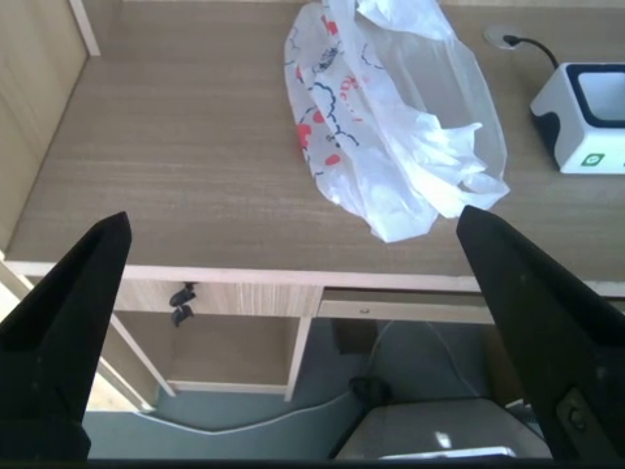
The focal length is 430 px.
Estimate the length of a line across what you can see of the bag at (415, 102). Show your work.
True size ≈ 22.4 cm
Edge pixels: (300, 141), (483, 80)
Size in pixels = sqrt((483 - 300)^2 + (141 - 80)^2) = 193 px
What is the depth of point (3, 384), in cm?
7.6
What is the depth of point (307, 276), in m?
0.41
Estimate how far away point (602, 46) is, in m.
0.60
